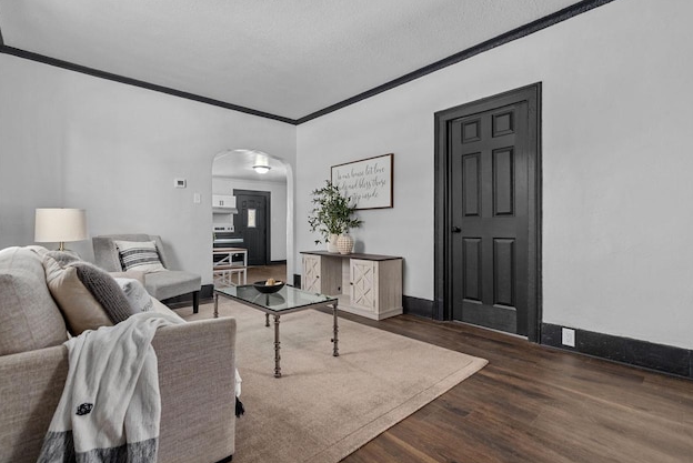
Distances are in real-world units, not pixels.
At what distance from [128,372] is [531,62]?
11.1 feet

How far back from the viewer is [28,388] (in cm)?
103

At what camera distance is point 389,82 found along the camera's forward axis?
405cm

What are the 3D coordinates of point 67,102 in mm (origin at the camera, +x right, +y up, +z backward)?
(-2800, 1292, -3614)

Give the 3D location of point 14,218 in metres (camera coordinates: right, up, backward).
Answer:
(-3.08, 0.12, -3.36)

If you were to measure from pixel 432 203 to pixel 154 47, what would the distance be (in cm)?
299

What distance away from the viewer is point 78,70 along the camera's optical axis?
12.0ft

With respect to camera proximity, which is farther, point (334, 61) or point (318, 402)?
point (334, 61)

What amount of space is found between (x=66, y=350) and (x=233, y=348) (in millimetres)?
523

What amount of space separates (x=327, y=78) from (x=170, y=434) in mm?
3615

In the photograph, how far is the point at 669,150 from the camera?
2.26m

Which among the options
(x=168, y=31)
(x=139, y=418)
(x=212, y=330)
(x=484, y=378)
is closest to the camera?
(x=139, y=418)

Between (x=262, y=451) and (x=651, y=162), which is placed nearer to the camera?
(x=262, y=451)

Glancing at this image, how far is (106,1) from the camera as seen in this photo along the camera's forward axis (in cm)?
260

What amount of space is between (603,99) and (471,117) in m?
1.07

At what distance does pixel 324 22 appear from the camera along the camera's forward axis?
285cm

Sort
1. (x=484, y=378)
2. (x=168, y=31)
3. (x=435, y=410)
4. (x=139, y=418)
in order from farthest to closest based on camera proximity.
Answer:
(x=168, y=31), (x=484, y=378), (x=435, y=410), (x=139, y=418)

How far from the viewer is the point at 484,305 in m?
3.29

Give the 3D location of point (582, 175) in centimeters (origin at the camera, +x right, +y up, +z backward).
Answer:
(174, 41, -262)

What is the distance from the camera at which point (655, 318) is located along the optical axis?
2317 mm

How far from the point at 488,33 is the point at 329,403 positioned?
3122 mm

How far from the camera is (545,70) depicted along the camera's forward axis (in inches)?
111
